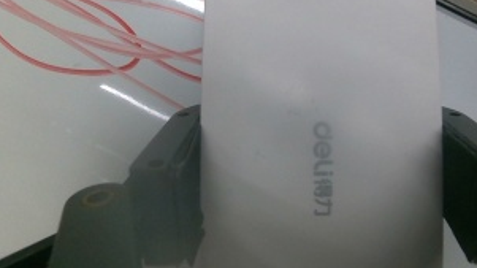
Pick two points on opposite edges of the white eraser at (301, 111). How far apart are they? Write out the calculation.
Actual size ≈ 5.9 cm
Edge pixels: (202, 111), (441, 111)
Size in the image = 441 - 202 = 239 px
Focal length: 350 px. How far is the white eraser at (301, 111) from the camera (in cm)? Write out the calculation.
Depth = focal length · actual size / size in the image = 350 · 5.9 / 239 = 8.6 cm
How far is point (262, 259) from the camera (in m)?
0.084
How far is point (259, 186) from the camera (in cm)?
8.4
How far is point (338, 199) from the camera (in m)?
0.083
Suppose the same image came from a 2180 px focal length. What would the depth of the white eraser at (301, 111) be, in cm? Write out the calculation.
Depth = focal length · actual size / size in the image = 2180 · 5.9 / 239 = 53.8 cm
